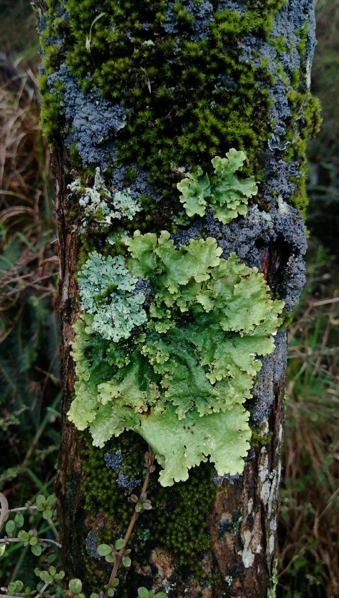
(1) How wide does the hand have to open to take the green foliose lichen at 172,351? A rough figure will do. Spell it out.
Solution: one hundred four millimetres
